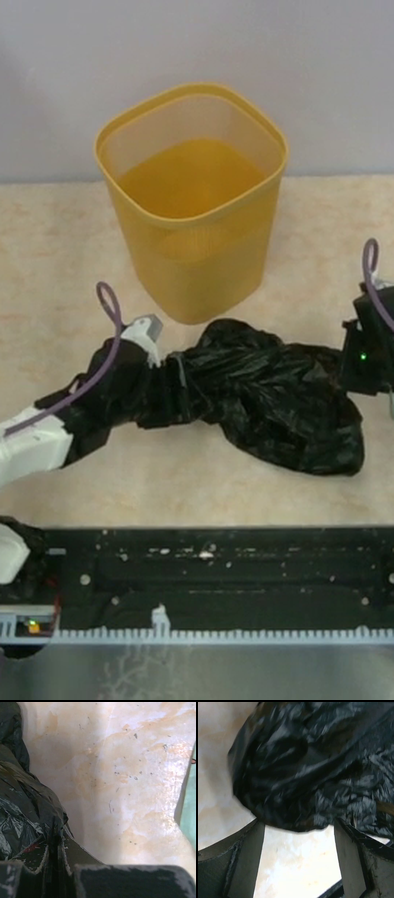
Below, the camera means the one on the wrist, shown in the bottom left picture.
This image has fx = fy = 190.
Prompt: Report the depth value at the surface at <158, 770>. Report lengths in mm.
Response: 206 mm.

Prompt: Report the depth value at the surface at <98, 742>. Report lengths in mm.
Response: 205 mm.

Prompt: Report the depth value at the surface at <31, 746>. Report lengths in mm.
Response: 214 mm.

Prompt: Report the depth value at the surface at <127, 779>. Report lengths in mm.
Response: 213 mm.

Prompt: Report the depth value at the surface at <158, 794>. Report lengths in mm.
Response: 213 mm.

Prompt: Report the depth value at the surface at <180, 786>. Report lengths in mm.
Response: 208 mm.

